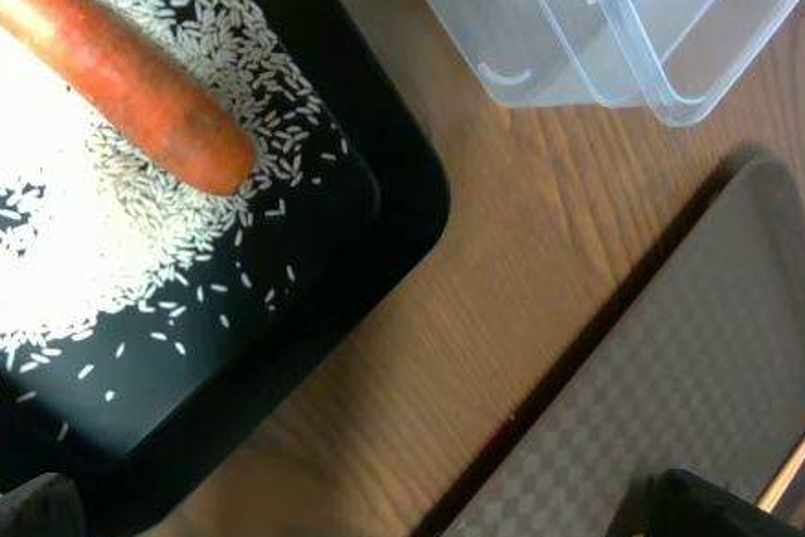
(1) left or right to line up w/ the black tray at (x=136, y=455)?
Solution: Left, as far as I can tell.
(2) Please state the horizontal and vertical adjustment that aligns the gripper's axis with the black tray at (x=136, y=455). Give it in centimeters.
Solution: Move the gripper 8.8 centimeters to the left and 8.7 centimeters down.
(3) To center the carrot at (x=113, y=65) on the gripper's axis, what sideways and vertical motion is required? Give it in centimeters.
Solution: The in-plane displacement from the gripper axis to the carrot at (x=113, y=65) amounts to 7.7 centimeters to the left and 5.5 centimeters up.
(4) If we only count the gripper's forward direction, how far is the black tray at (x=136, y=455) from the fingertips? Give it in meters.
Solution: About 0.110 meters, forward only.
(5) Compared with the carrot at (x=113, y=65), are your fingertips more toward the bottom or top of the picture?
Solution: The fingertips are nearer the bottom of the picture than the carrot at (x=113, y=65).
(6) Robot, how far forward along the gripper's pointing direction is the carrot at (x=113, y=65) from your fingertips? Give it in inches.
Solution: 4.9 inches forward.
